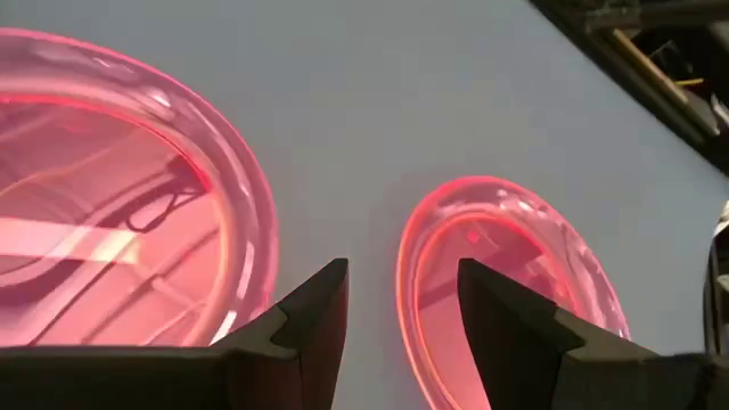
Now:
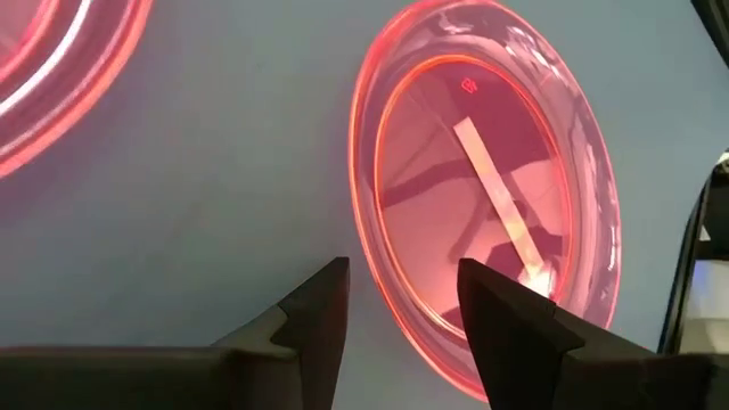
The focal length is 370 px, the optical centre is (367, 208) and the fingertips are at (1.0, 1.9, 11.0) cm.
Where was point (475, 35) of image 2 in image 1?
[477, 202]
